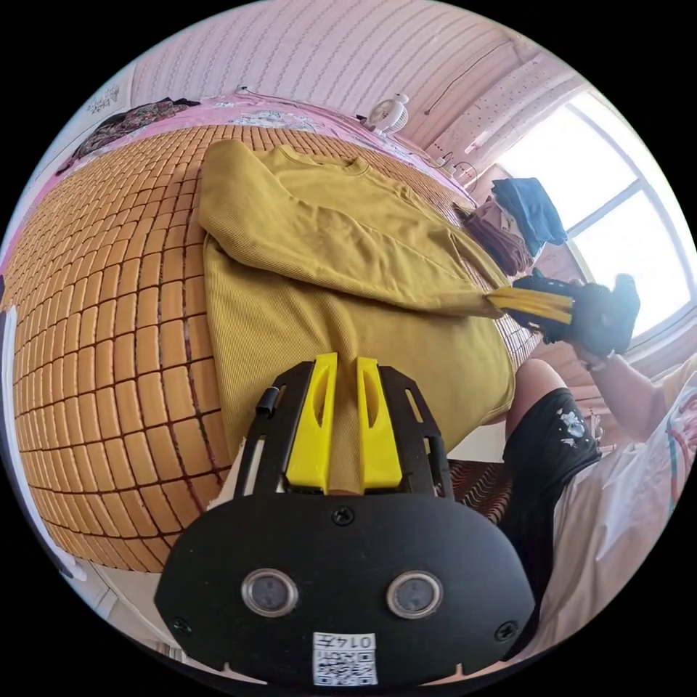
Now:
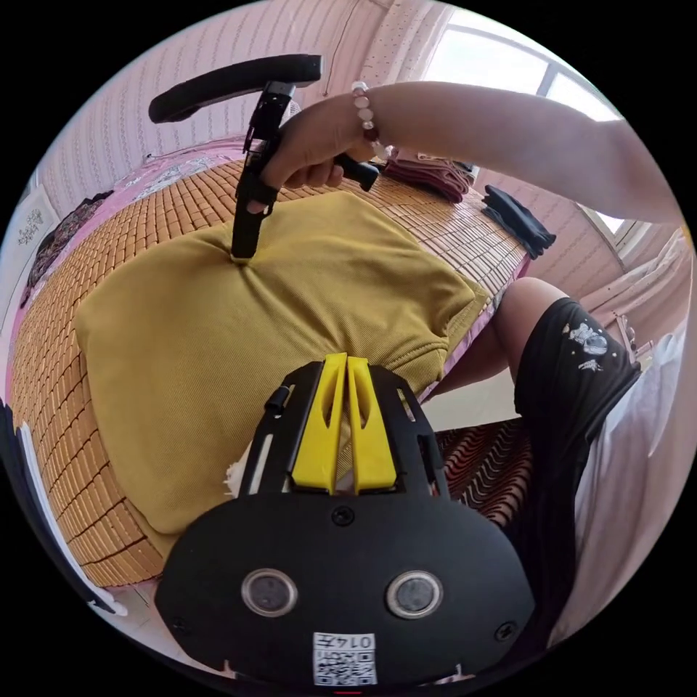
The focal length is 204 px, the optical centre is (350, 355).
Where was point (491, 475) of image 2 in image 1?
[479, 498]
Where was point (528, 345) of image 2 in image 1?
[529, 413]
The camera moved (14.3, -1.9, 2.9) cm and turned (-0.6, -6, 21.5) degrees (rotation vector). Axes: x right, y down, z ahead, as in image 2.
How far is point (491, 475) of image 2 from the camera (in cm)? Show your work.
Match in image 1: (479, 498)
Lens distortion: too large to triangulate
Depth ≈ 21.8 cm
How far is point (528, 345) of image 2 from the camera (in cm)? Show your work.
Match in image 1: (529, 413)
Lens distortion: too large to triangulate
Depth ≈ 24.3 cm
